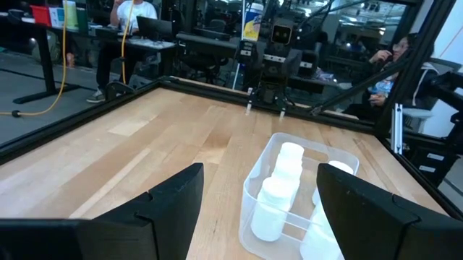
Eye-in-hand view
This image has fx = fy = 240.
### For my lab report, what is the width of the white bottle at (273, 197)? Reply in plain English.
Looks like 3.3 cm.

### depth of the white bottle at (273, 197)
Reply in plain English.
Somewhere near 26.8 cm.

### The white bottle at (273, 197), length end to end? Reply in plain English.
That's around 7.2 cm.

